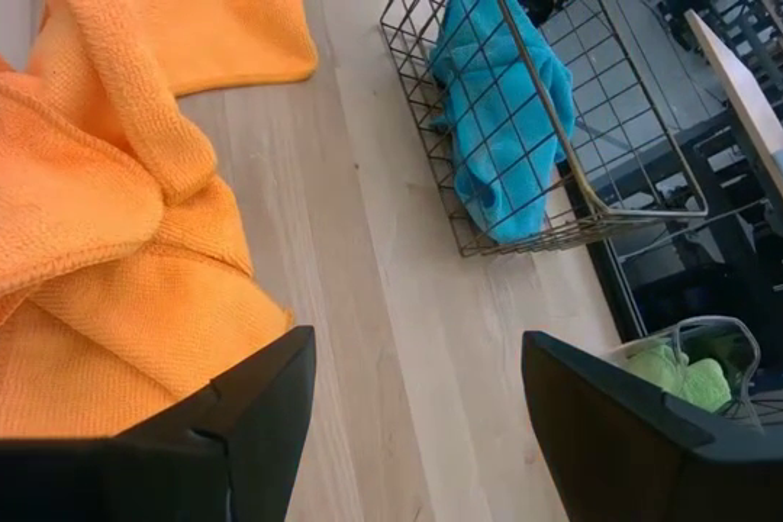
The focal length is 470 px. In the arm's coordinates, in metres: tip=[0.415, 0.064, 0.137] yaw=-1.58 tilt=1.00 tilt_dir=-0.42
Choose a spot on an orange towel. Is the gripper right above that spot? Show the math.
Orange towel: pixel (80, 258)
Going straight down, the gripper lands at: (229, 438)
Error right in the picture ≈ -0.076 m
Error up in the picture ≈ 0.040 m
Picture right, in the arm's axes = (cos(yaw), sin(yaw)) = (cos(-1.58), sin(-1.58)) = (-0.009, -1.000)
Picture up, in the arm's axes = (-sin(yaw), cos(yaw)) = (1.000, -0.009)
Move = error right * picture right + error up * picture up = -0.076 * (-0.009, -1.000) + 0.040 * (1.000, -0.009) = (0.041, 0.076) m
Target = tip + move = (0.415, 0.064) + (0.041, 0.076) = (0.456, 0.140) m
Length of the move = sqrt(0.041^2 + 0.076^2) = 0.086 m
Lined up (within 0.02 m)? 0.086 >= 0.02, so no
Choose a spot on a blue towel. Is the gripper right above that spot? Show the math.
Blue towel: pixel (460, 67)
Going straight down, the gripper lands at: (229, 438)
Error right in the picture ≈ 0.115 m
Error up in the picture ≈ 0.275 m
Picture right, in the arm's axes = (cos(yaw), sin(yaw)) = (cos(-1.58), sin(-1.58)) = (-0.009, -1.000)
Picture up, in the arm's axes = (-sin(yaw), cos(yaw)) = (1.000, -0.009)
Move = error right * picture right + error up * picture up = 0.115 * (-0.009, -1.000) + 0.275 * (1.000, -0.009) = (0.274, -0.117) m
Target = tip + move = (0.415, 0.064) + (0.274, -0.117) = (0.689, -0.053) m
Length of the move = sqrt(0.274^2 + (-0.117)^2) = 0.298 m
Lined up (within 0.02 m)? 0.298 >= 0.02, so no
